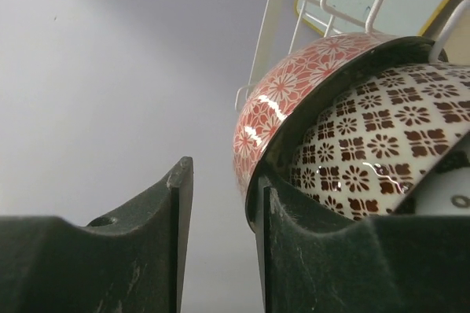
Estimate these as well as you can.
What's the forward offset of the red bowl located at (297,87) from the fingertips along the tool axis? Tell me briefly. Approximately 1.1 centimeters.
Need to know: does aligning with the red bowl located at (297,87) require a leftward move of the jaws? Write 1 for yes and 0 for no. 0
